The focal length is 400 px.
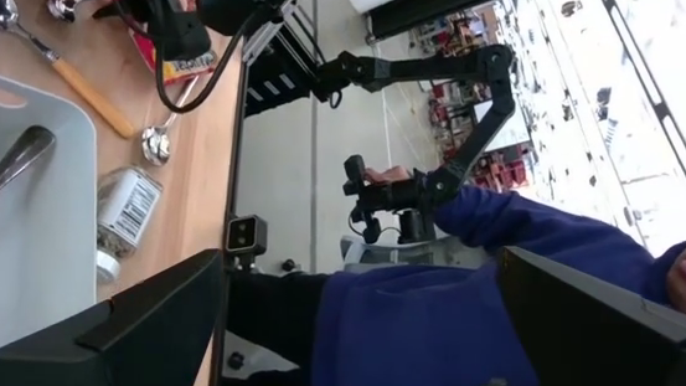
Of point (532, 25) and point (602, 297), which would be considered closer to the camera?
point (602, 297)

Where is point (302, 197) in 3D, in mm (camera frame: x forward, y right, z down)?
(2456, -253, 30)

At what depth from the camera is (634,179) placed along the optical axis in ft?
11.350

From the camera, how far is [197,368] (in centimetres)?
9.0

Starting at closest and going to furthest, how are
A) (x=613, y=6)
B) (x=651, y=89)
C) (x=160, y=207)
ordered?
(x=160, y=207)
(x=651, y=89)
(x=613, y=6)

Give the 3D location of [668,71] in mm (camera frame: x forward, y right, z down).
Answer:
(3386, 2662, -998)

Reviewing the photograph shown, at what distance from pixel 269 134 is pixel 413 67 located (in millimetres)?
1590

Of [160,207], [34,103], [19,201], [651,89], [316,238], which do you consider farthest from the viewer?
[651,89]

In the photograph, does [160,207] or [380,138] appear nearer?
[160,207]

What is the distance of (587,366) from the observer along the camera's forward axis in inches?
3.06

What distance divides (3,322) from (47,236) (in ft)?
0.218

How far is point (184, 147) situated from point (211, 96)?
10.9 centimetres

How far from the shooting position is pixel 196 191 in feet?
1.629

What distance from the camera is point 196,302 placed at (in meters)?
0.088

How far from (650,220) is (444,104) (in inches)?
108.94

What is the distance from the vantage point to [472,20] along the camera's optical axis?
4778 mm

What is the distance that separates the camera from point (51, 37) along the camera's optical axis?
14.26 inches

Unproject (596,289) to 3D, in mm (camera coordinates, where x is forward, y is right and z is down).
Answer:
(81, 50, 19)

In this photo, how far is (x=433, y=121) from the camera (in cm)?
545.3

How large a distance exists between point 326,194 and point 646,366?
271.1 centimetres

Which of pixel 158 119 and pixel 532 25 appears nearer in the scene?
pixel 158 119

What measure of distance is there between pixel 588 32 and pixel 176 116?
450.4 cm

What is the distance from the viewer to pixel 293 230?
7.533 feet
